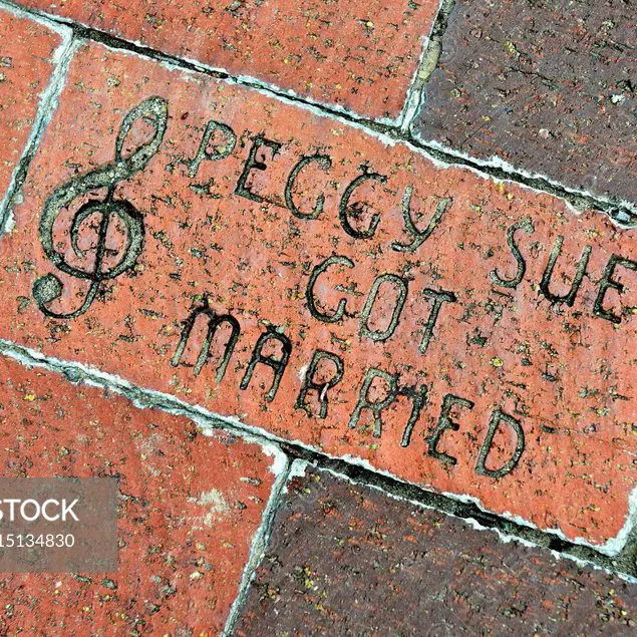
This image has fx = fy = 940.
The distance from the camera to the treble clef symbol comes out to 27.7 cm.
The camera sees the engraved red brick seen at x=365, y=292 at a depth of 27.6 cm.
The image puts the spot at pixel x=384, y=444 at a depth of 27.8 cm.
